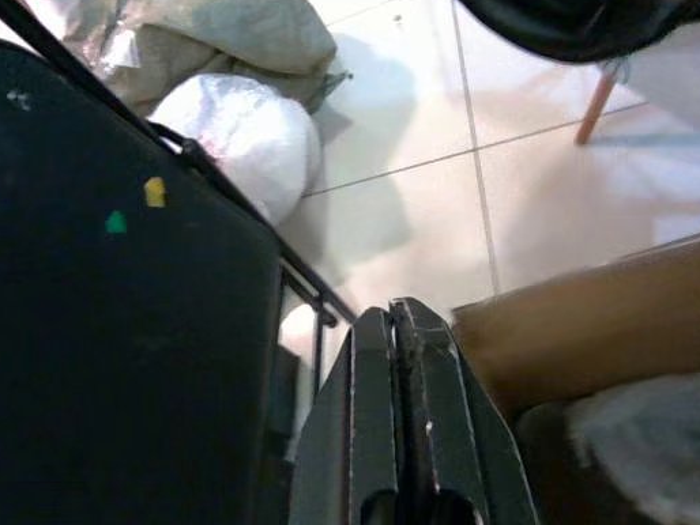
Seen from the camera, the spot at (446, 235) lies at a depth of 98 centimetres.
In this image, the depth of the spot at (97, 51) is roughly 126 centimetres.
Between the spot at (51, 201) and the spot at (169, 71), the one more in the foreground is the spot at (51, 201).
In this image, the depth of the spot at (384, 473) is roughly 7 centimetres.
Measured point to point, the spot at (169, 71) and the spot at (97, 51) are 34 centimetres apart.
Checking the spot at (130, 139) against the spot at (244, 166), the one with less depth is the spot at (130, 139).
